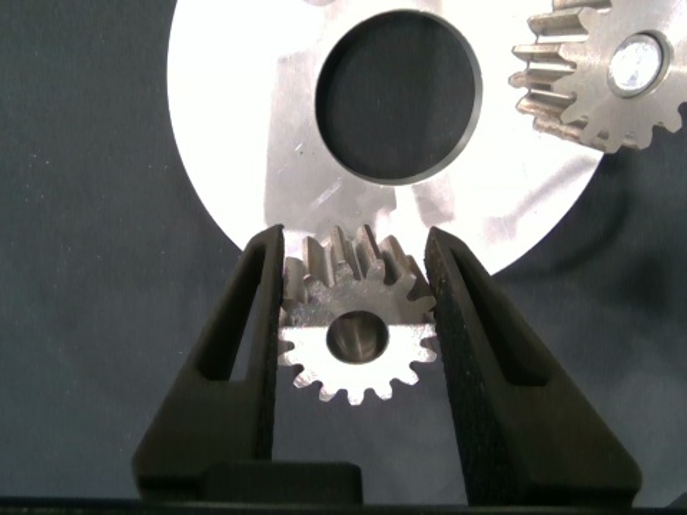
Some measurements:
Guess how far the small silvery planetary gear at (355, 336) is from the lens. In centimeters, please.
11.6 cm

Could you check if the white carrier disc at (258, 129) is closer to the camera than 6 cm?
no

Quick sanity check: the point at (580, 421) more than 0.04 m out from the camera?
yes

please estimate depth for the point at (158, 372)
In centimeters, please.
18.0 cm

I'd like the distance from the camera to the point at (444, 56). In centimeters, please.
14.1 cm

